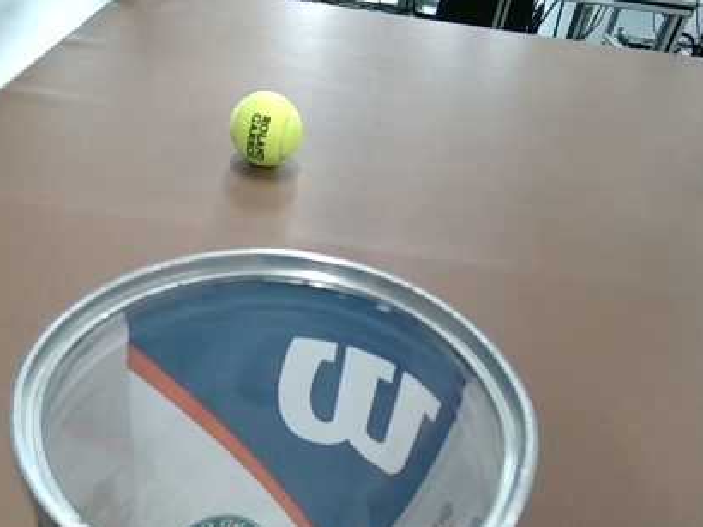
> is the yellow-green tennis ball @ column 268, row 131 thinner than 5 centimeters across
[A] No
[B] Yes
[A]
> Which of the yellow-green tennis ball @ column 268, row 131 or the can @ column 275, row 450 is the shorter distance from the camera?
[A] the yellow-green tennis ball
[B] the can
[B]
